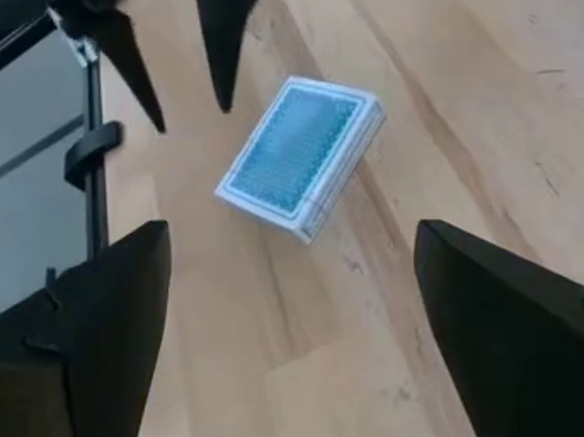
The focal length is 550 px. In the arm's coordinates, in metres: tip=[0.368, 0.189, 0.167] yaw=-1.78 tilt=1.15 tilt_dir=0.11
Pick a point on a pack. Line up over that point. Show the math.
Pack: at (300, 153)
Going straight down, the gripper lands at: (504, 411)
Offset right in the picture ~ -0.064 m
Offset up in the picture ~ 0.140 m
Picture right, in the arm's axes = (cos(yaw), sin(yaw)) = (cos(-1.78), sin(-1.78)) = (-0.208, -0.978)
Picture up, in the arm's axes = (-sin(yaw), cos(yaw)) = (0.978, -0.208)
Move = offset right * picture right + offset up * picture up = -0.064 * (-0.208, -0.978) + 0.140 * (0.978, -0.208) = (0.150, 0.033) m
New position = tip + move = (0.368, 0.189) + (0.150, 0.033) = (0.518, 0.222) m
Distance to move = sqrt(0.150**2 + 0.033**2) = 0.154 m
Lined up before moving (within 0.02 m)? 0.154 >= 0.02, so no
